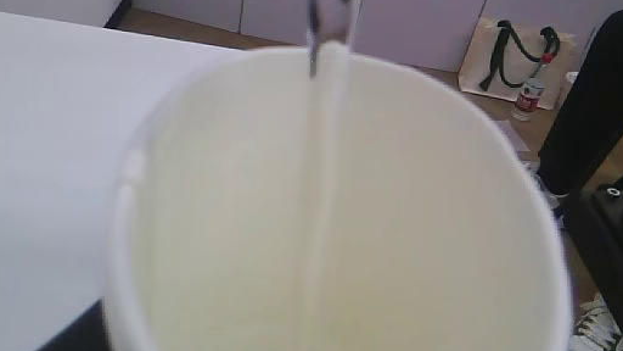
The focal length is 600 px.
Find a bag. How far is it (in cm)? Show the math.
Position in the image: (504, 54)
Opposite edges: (467, 51), (566, 71)
Size in the image = sqrt((566 - 467)^2 + (71 - 51)^2) = 101 px
Actual size: about 33.4 cm
Depth = focal length * actual size / size in the image = 600 * 33.4 / 101 = 198.4 cm
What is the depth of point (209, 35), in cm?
204.0
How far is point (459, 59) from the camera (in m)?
2.12
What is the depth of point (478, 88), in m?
2.10
